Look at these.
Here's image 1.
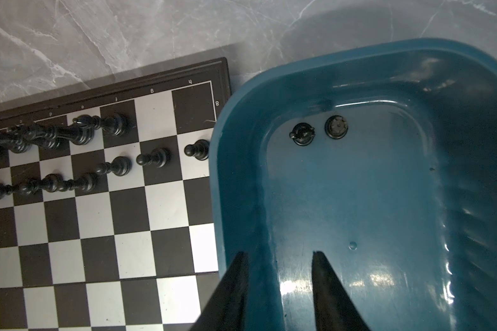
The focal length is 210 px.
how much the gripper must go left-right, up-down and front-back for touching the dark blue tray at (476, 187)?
right: 12.3 cm, up: 0.4 cm, forward: 4.2 cm
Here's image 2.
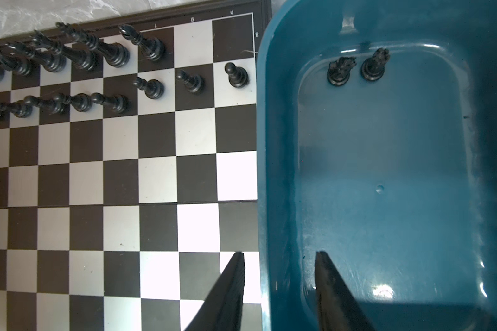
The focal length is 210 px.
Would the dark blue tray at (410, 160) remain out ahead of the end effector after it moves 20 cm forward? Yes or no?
no
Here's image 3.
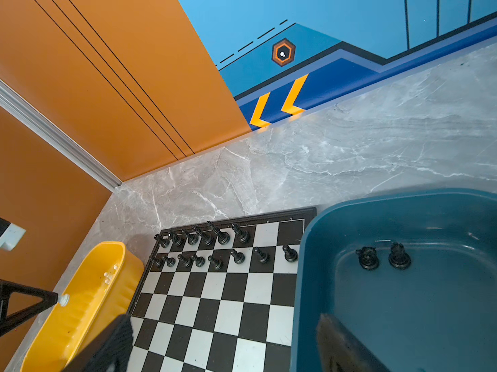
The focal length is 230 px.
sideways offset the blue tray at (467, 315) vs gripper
right: 20.2 cm
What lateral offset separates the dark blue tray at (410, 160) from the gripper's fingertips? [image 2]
right: 10.4 cm
